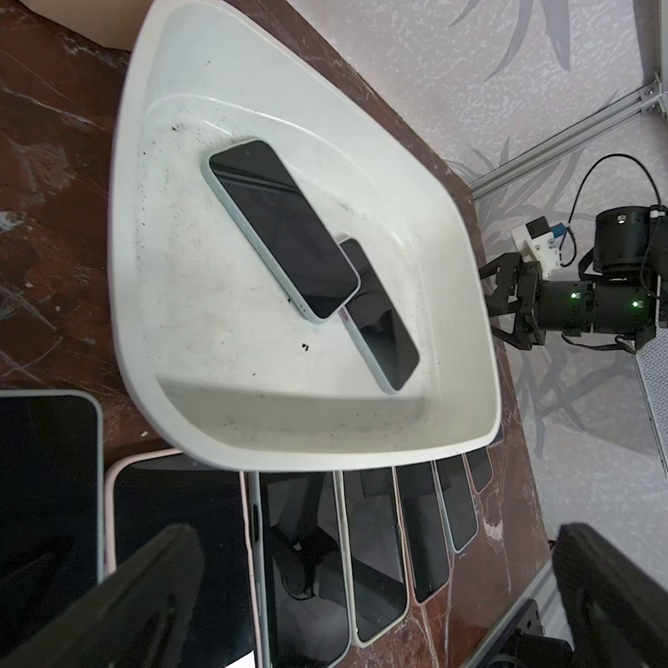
To point right at the phone located at [257, 191], I need to shift 94 mm left and 47 mm up.
The forward offset of the phone located at [257, 191] from the gripper's fingertips along the tool axis is 253 mm.
